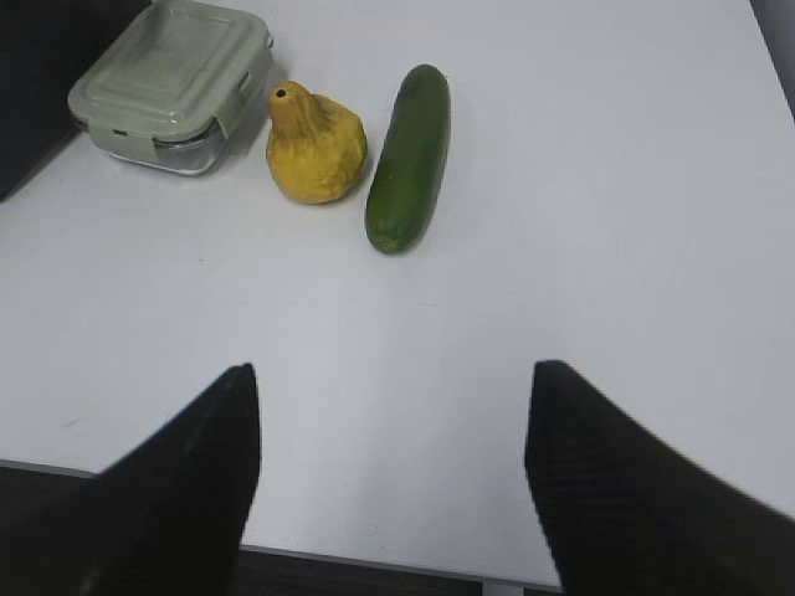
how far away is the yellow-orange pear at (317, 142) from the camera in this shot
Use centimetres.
38.5 cm.
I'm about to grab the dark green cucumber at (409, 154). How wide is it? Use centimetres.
4.5 cm.
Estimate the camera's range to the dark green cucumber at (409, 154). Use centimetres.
40.2 cm.
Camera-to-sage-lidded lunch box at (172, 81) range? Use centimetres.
40.8 cm.
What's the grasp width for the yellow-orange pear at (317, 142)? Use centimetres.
6.5 cm.
